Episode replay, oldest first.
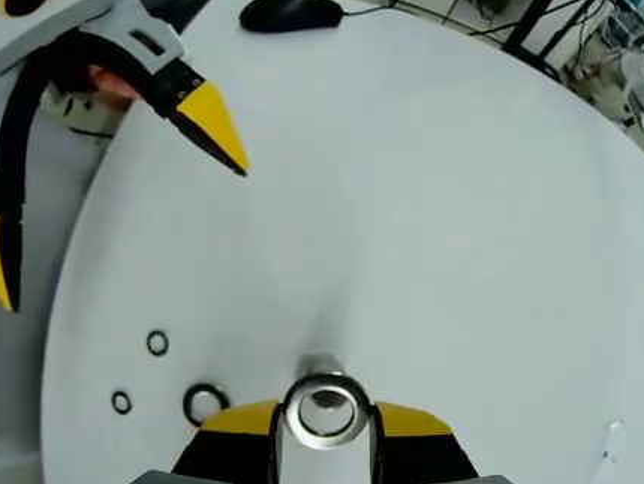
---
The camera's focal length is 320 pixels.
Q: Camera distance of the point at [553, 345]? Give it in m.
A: 0.222 m
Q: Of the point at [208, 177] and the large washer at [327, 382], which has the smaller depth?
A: The large washer at [327, 382]
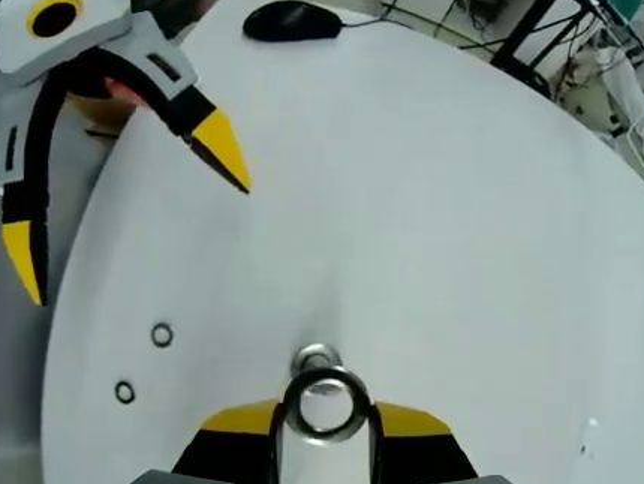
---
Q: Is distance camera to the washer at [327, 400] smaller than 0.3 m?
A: Yes
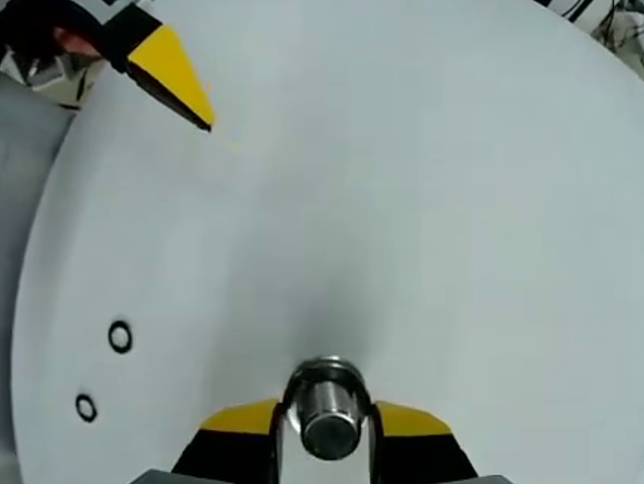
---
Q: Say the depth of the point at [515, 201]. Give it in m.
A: 0.171 m
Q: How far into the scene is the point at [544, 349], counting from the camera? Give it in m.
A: 0.152 m
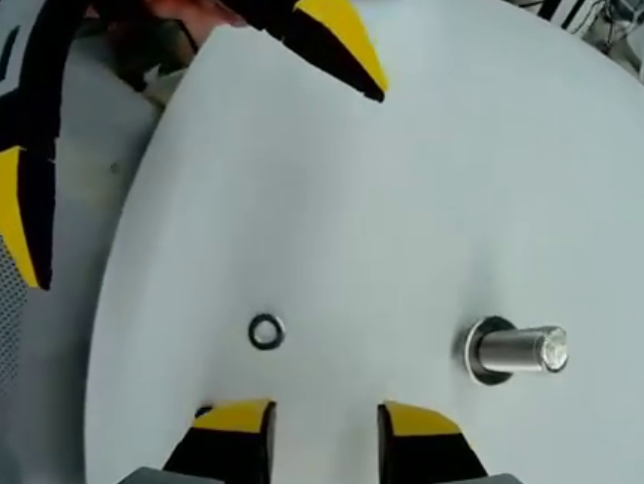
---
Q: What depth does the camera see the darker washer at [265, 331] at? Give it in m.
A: 0.157 m
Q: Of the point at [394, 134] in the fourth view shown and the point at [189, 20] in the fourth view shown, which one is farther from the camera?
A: The point at [394, 134] in the fourth view shown
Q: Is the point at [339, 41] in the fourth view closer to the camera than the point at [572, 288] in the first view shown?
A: Yes
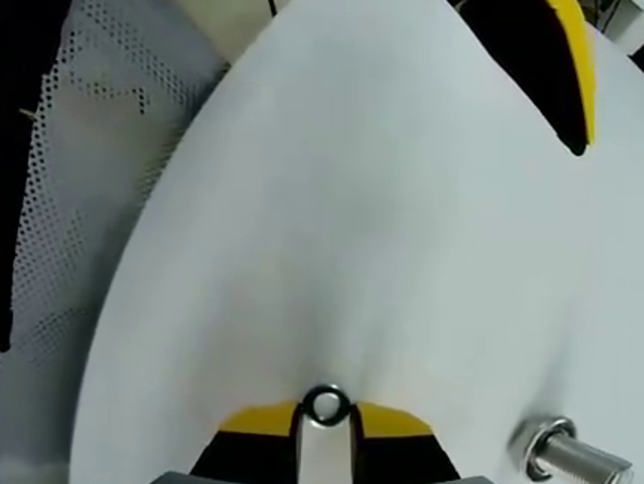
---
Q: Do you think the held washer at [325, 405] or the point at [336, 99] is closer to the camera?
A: The held washer at [325, 405]
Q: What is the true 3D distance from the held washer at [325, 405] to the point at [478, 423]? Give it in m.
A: 0.073 m
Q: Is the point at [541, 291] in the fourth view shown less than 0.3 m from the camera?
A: Yes
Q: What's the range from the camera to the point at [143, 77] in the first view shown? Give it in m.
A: 0.123 m
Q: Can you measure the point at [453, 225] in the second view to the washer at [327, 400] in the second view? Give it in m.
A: 0.184 m
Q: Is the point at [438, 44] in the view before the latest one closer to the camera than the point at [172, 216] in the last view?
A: No
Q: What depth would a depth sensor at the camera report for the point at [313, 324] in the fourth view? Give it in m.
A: 0.158 m
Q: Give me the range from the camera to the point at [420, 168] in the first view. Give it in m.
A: 0.253 m
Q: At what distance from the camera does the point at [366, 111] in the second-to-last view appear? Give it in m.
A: 0.200 m
